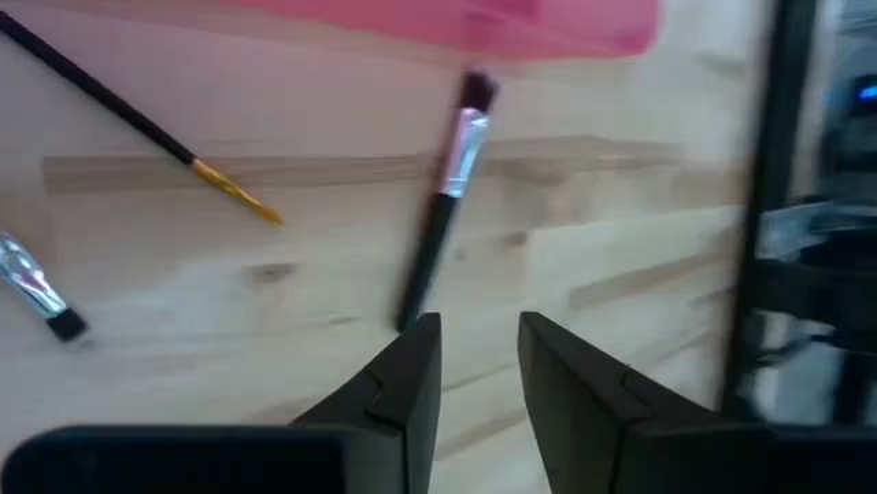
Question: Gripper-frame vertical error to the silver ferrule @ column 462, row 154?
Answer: Move 2.4 centimeters up.

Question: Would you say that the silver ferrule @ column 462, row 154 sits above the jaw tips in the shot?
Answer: Yes.

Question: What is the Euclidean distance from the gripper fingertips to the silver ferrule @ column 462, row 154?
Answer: 13.6 centimeters in a straight line.

